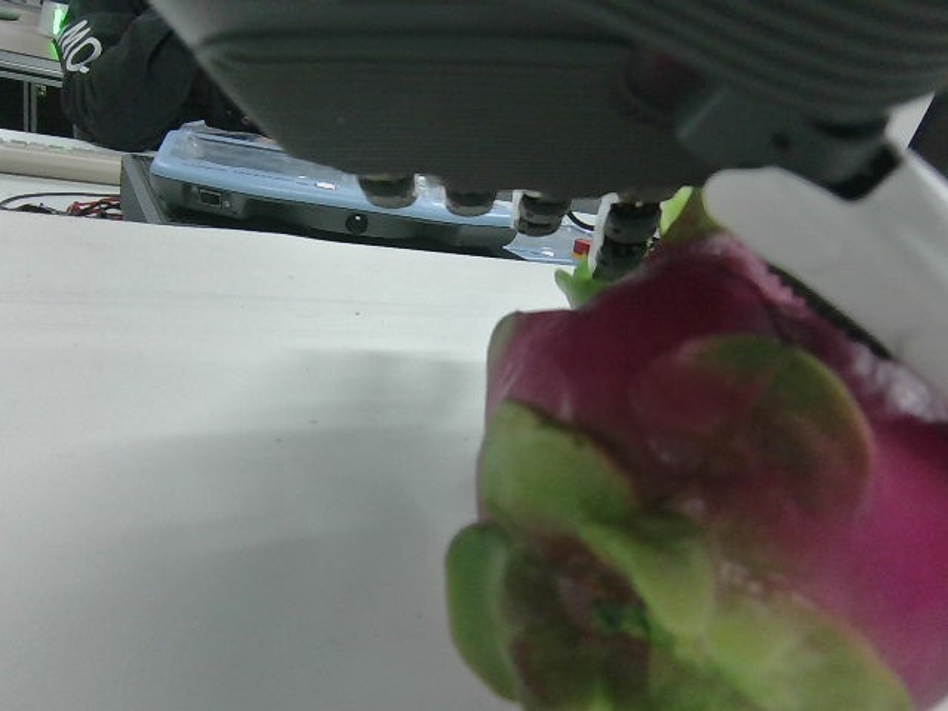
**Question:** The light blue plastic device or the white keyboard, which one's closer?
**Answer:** The light blue plastic device is nearer.

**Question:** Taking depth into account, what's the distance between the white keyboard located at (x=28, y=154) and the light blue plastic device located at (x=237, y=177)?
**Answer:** I get 38.0 cm.

